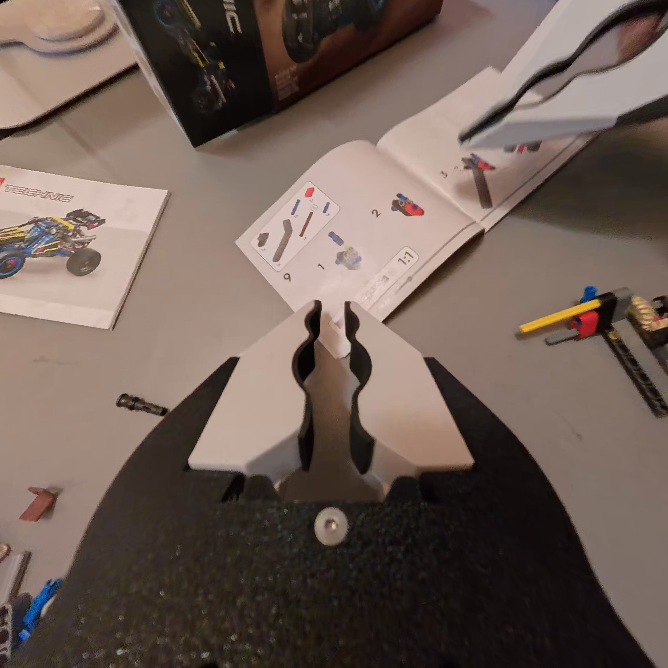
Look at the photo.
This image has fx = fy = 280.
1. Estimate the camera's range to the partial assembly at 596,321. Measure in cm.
Looks like 15 cm.
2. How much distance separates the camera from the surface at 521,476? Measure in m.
0.06 m.
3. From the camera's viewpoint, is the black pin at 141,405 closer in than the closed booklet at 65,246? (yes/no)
Yes.
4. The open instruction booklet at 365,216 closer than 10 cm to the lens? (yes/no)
No.
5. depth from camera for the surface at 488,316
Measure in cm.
About 17 cm from the camera.
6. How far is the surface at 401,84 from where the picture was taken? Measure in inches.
9 in or so.
